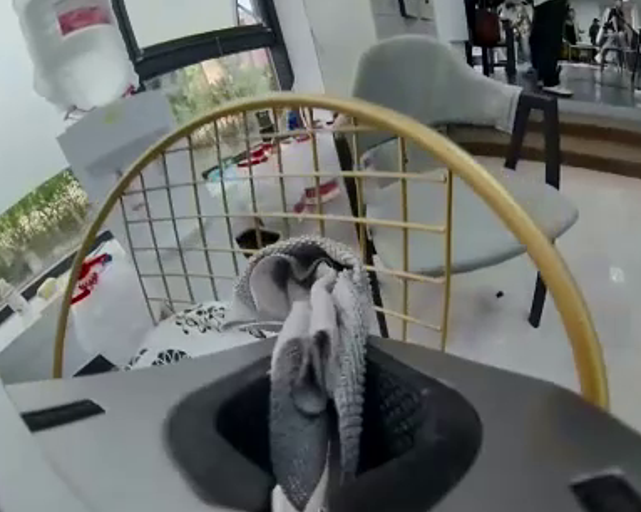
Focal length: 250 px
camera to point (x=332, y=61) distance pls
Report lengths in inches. 43.5 in.
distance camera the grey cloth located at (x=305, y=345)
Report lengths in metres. I'd say 0.083 m.
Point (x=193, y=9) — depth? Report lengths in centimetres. I'd say 89.3 cm.
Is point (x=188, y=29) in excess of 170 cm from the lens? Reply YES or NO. NO
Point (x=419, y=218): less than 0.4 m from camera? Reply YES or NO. NO
